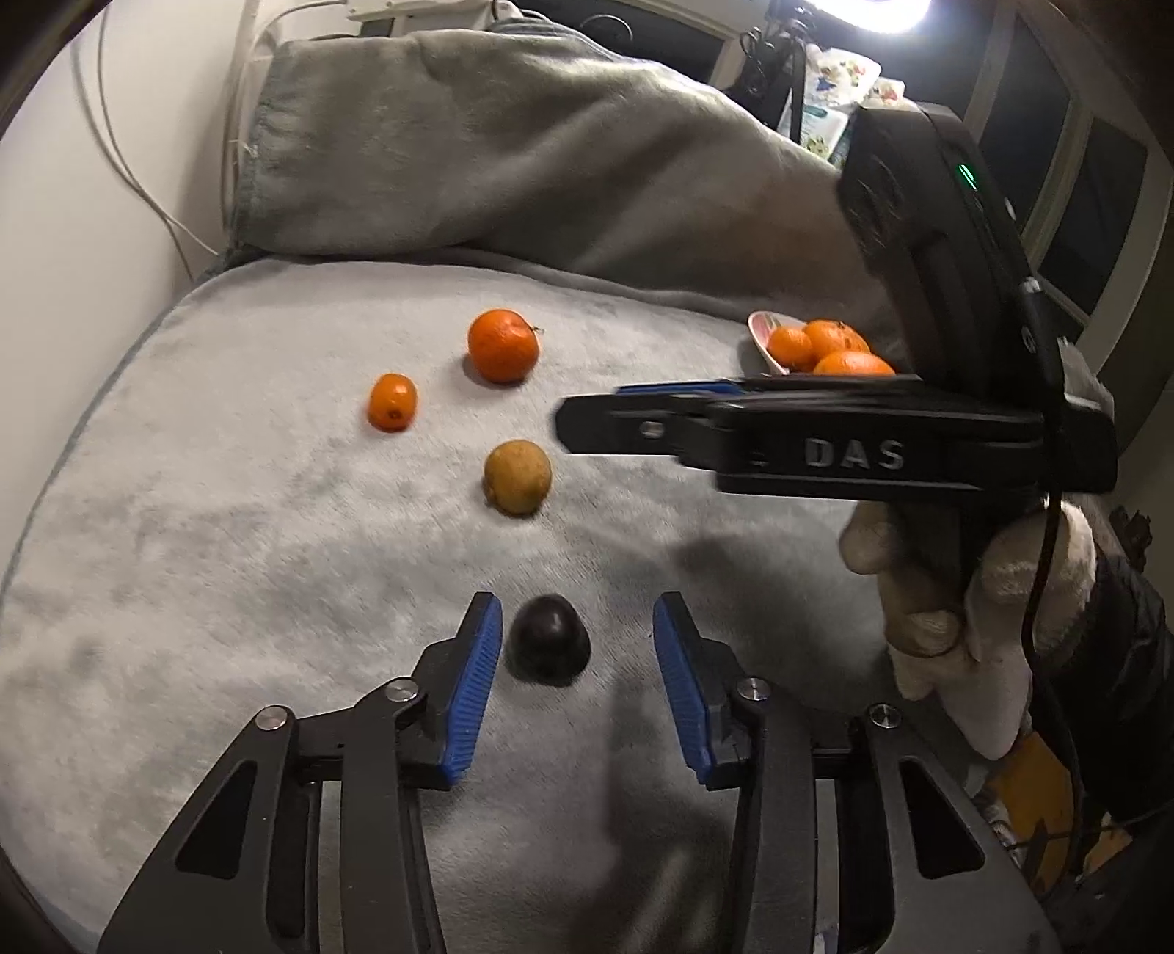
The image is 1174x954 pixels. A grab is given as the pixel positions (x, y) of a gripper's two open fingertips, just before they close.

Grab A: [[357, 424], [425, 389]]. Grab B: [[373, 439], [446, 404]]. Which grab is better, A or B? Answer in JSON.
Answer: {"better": "A", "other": "slips"}

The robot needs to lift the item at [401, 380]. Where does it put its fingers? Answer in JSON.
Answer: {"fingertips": [[347, 407], [439, 404]]}

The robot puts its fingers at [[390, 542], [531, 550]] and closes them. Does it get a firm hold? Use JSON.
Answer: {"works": false, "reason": "misses"}

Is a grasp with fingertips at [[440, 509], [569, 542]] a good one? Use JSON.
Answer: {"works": false, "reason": "misses"}

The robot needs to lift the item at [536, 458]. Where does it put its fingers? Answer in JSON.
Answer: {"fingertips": [[456, 467], [574, 495]]}

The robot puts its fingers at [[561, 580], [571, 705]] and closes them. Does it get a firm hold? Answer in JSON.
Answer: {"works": true}

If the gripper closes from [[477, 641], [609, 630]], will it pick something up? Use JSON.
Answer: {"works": true}

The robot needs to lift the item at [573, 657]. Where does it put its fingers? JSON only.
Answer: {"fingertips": [[483, 605], [616, 675]]}

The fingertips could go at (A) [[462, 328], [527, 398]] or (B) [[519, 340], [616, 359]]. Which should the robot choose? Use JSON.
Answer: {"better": "A", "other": "finger_hits_object"}

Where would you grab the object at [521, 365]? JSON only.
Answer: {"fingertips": [[447, 349], [554, 368]]}

